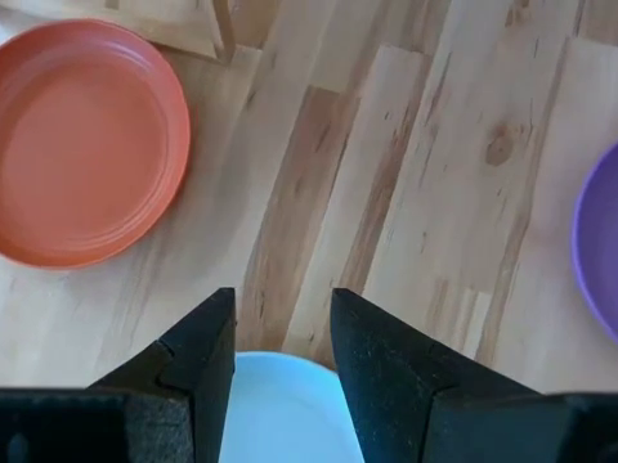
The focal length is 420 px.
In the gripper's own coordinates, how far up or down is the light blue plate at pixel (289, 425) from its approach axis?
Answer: 178 millimeters down
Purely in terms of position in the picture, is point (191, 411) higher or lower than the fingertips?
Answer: lower
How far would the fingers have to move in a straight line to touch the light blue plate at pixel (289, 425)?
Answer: 228 millimeters
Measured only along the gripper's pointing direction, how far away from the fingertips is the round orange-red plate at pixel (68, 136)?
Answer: 252 millimeters
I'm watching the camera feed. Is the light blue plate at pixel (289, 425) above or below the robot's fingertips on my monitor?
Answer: below
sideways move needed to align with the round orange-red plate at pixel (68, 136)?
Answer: 160 millimeters left
